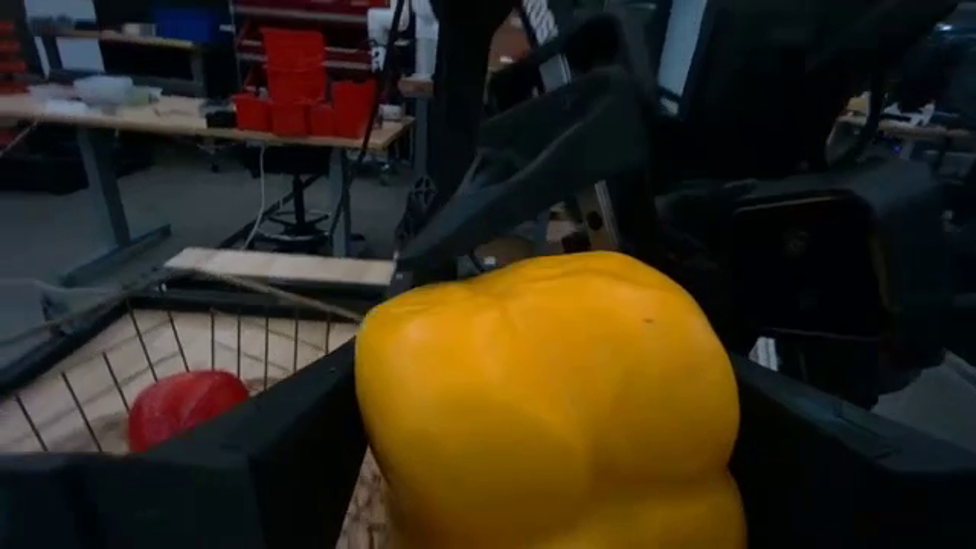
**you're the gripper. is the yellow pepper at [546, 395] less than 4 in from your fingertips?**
yes

